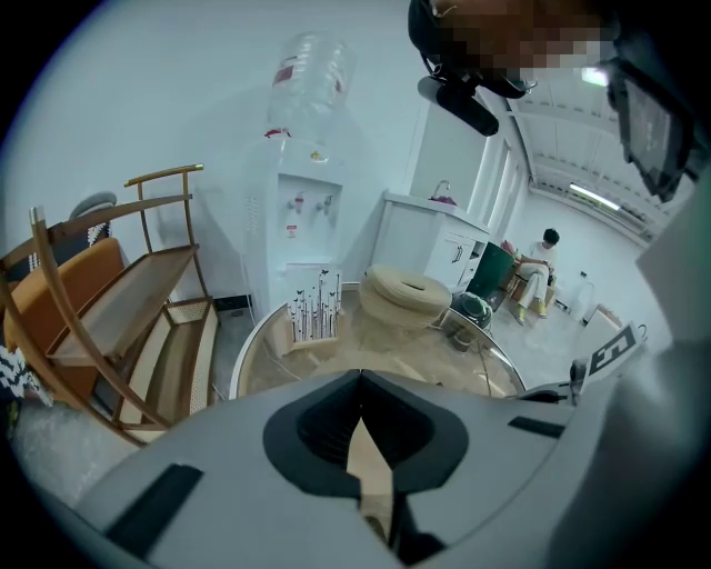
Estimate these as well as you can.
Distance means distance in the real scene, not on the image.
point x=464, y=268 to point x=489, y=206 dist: 2.18 m
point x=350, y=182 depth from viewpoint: 0.93 m
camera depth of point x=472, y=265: 1.33 m
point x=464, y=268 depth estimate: 1.27 m
